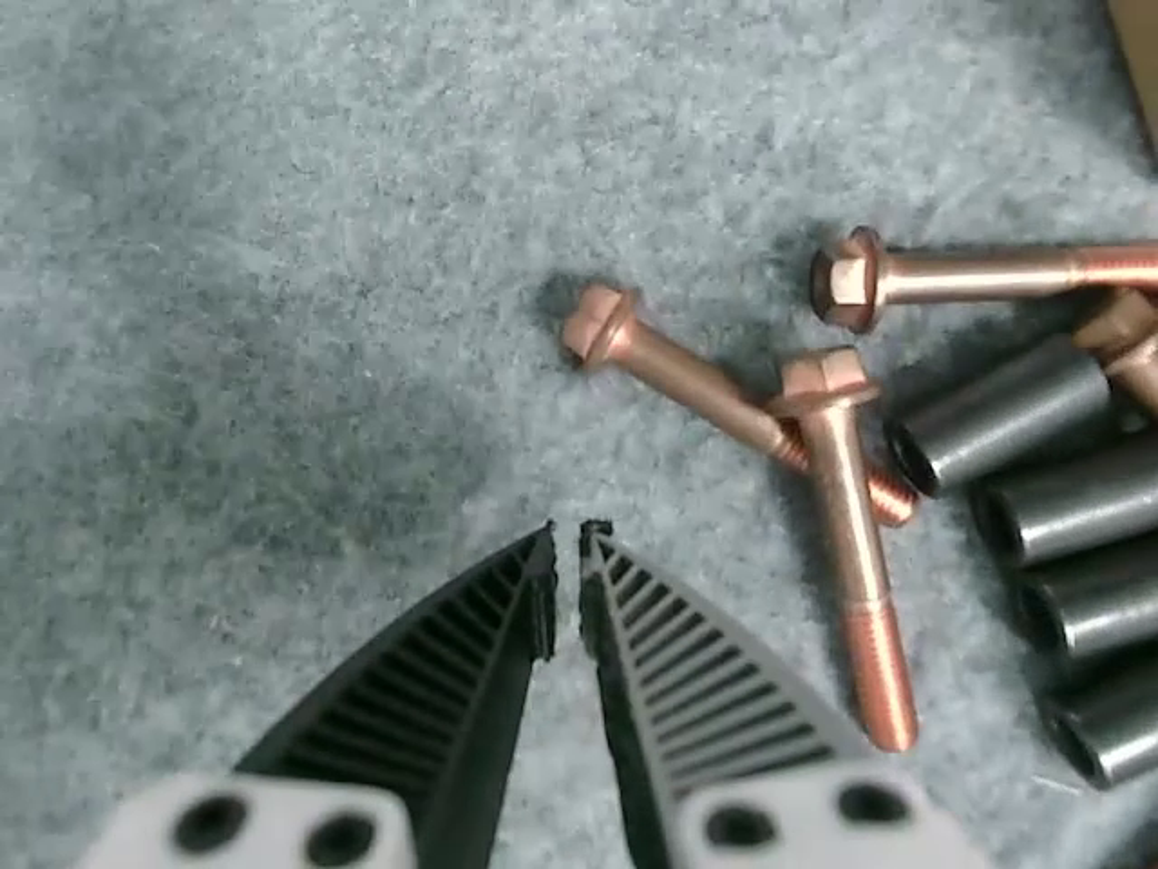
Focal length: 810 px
the dark sleeves width, estimated: 1.5 cm
the dark sleeves depth value: 14.0 cm
